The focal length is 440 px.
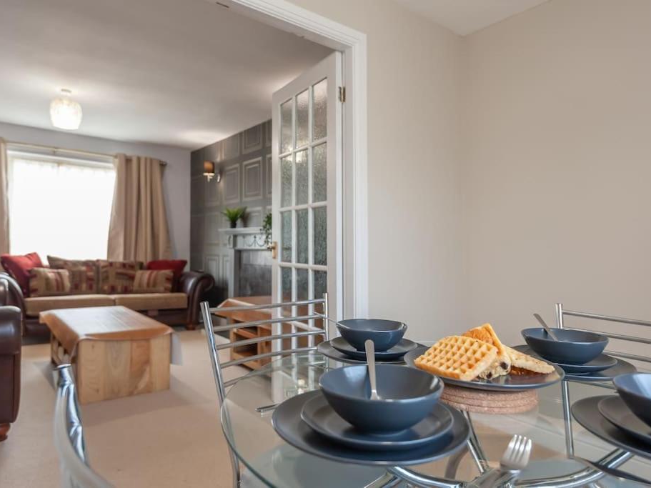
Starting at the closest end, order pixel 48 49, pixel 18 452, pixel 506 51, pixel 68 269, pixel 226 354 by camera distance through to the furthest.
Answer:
1. pixel 18 452
2. pixel 506 51
3. pixel 48 49
4. pixel 226 354
5. pixel 68 269

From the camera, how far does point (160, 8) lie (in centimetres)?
282

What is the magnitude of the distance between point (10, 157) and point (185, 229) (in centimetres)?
239

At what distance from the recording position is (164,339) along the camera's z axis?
3266 millimetres

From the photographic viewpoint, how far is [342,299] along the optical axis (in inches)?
96.3

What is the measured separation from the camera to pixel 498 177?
281 centimetres

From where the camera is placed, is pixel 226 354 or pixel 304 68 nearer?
pixel 304 68

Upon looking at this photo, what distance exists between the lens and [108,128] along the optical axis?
222 inches

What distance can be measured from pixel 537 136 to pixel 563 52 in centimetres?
47

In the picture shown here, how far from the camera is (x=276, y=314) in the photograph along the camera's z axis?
3007 mm

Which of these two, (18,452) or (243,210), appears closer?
(18,452)

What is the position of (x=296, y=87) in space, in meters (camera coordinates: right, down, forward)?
(-0.18, -1.01, 2.87)

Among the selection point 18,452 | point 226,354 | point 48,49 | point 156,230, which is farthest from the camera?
point 156,230

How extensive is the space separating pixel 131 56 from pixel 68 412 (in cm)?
368

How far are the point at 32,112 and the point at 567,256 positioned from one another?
556 centimetres

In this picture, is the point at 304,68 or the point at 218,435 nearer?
the point at 218,435

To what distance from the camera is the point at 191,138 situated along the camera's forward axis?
244 inches

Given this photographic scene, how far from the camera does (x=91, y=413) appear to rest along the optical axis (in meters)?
2.83

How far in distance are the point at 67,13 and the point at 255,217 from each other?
2896 mm

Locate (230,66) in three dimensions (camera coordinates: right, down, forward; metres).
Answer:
(-0.79, -1.49, 3.71)

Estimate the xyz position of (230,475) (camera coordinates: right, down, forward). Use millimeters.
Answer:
(-435, 1060, 2029)

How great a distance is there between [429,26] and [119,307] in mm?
3711

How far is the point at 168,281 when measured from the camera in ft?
19.2
